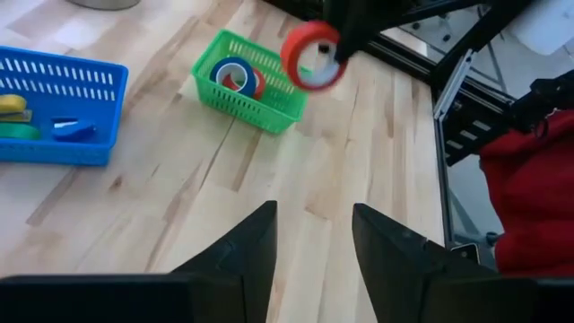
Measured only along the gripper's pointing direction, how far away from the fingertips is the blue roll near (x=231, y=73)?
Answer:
About 34.9cm
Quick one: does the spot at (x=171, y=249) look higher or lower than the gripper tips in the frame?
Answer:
Lower
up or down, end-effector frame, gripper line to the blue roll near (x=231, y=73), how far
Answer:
3.5cm up
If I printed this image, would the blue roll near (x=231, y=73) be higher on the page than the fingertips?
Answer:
Yes
